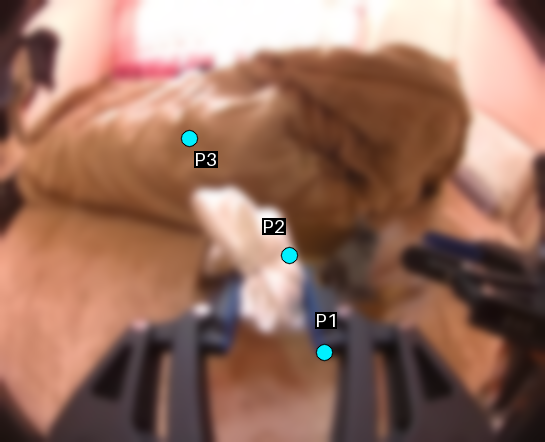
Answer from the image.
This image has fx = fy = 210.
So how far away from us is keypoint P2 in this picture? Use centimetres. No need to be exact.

11 centimeters from the camera.

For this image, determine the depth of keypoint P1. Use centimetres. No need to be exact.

7 centimeters or so.

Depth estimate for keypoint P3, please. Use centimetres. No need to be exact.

The depth is 28 centimeters.

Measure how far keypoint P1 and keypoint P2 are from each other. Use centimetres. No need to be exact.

Just about 5 centimeters.

